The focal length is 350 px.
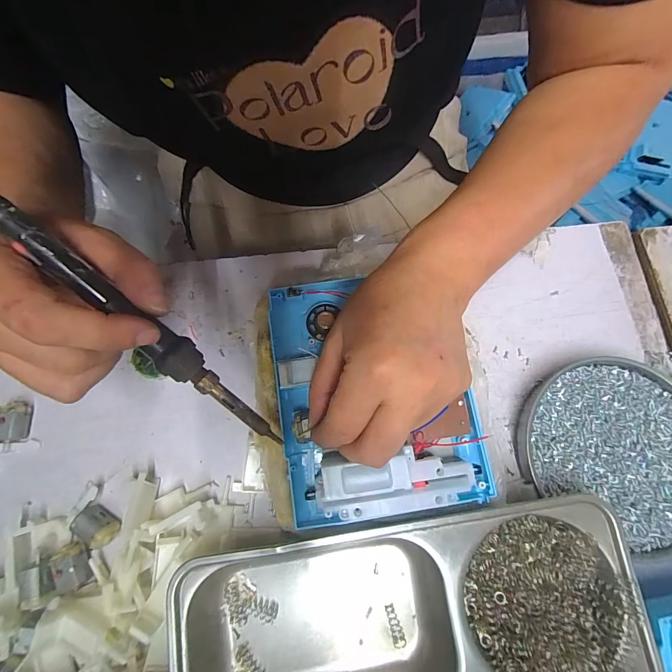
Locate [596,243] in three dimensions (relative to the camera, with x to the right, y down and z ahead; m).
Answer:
(0.238, -0.084, 0.316)

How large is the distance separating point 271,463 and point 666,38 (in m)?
0.355

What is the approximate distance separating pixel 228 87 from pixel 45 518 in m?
0.319

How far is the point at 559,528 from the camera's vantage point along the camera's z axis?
222 millimetres

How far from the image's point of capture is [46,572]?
23.4 centimetres

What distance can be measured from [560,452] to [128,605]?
31.9 cm

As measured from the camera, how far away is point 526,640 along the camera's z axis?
0.207 m

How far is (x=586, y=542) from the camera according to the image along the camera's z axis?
0.218 metres

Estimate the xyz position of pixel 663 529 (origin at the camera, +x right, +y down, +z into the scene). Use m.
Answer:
(0.229, 0.135, 0.242)

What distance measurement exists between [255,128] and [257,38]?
0.226 m

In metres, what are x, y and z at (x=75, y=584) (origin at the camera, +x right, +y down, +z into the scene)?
(-0.176, 0.168, 0.234)

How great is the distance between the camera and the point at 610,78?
21.1 centimetres

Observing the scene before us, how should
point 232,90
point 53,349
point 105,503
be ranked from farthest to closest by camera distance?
point 105,503, point 232,90, point 53,349

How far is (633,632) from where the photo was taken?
208 mm

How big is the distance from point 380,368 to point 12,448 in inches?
11.49

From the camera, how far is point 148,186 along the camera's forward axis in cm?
62.7

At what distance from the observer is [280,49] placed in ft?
1.230

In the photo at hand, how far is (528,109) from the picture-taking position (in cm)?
23.3

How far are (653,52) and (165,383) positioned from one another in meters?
0.393

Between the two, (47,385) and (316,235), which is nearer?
(47,385)

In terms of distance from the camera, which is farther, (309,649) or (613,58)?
(309,649)

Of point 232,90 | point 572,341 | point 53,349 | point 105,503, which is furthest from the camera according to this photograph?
point 572,341
